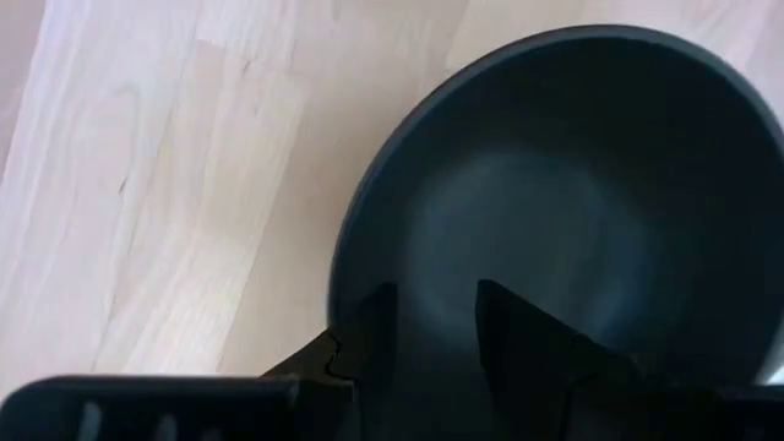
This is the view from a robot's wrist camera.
<question>Q: in the gripper's own frame, how should the end effector translate to align with the glossy black bowl near (576,210)? Reply in plain English.</question>
<answer>6.1 cm right and 0.8 cm up to line up with the glossy black bowl near (576,210).</answer>
<question>how far away is the glossy black bowl near (576,210) from the camera in this shot
Tell me briefly.</question>
<answer>15.5 cm or so.</answer>
